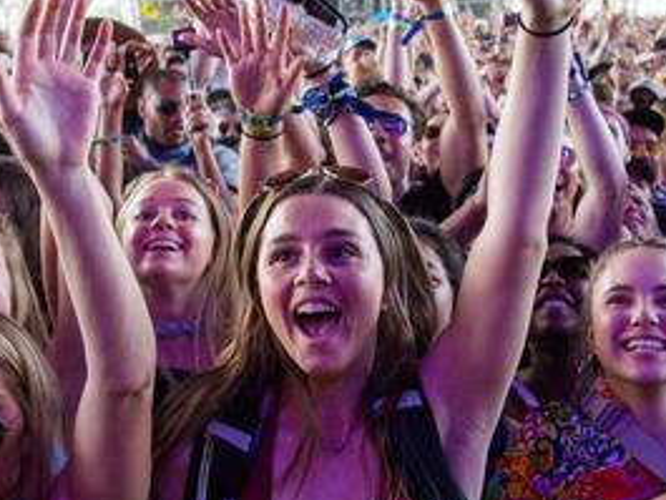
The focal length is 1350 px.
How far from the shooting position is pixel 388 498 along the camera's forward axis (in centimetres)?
235

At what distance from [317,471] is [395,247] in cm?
47

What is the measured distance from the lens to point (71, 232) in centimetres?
223

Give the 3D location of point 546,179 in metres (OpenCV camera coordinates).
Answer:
(0.38, -0.13, 2.49)

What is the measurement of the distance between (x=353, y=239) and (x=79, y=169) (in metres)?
0.54

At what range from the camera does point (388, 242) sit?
8.55 ft

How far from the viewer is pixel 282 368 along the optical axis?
257 cm

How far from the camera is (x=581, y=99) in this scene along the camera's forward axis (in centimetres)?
406

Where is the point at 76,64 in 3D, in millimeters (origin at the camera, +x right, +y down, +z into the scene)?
(-470, -341, 2440)

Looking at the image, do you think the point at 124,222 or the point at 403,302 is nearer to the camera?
the point at 403,302

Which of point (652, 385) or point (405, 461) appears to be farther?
point (652, 385)

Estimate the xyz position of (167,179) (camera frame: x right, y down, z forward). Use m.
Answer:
(-0.43, -0.18, 3.46)

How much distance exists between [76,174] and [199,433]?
0.54 meters

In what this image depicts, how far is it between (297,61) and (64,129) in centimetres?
108

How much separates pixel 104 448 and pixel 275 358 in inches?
16.9

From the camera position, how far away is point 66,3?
250 centimetres

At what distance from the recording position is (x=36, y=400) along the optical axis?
7.89 ft

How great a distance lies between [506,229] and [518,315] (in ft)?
0.51

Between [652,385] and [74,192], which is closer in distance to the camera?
[74,192]

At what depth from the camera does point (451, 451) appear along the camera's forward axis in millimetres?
2469

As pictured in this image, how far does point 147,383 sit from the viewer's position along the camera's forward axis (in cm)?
228
